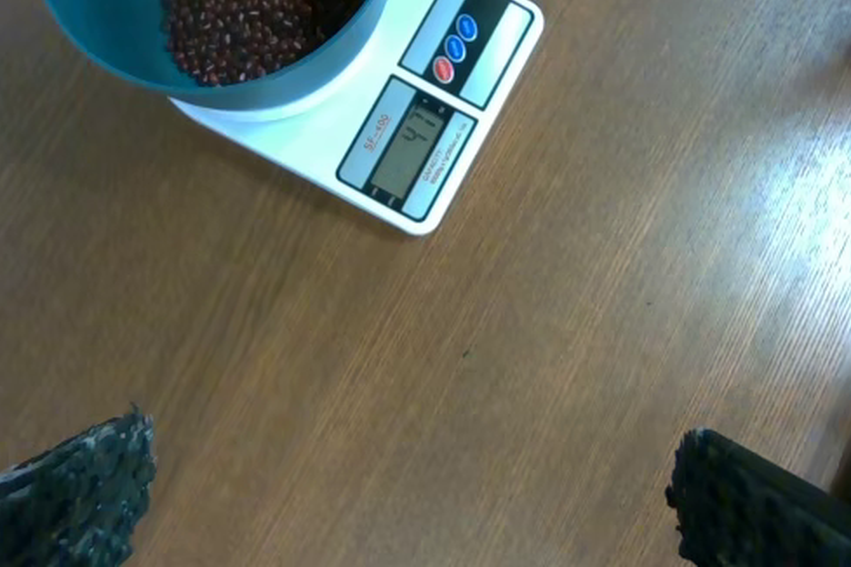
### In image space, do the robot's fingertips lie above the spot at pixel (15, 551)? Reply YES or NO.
YES.

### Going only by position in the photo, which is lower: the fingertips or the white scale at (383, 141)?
In the photo, the fingertips appear lower than the white scale at (383, 141).

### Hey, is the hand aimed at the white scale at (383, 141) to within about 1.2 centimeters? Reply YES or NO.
NO.

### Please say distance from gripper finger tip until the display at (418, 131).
I'd put it at 24.5 centimeters.

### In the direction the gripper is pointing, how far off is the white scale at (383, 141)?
The white scale at (383, 141): 24.0 centimeters.

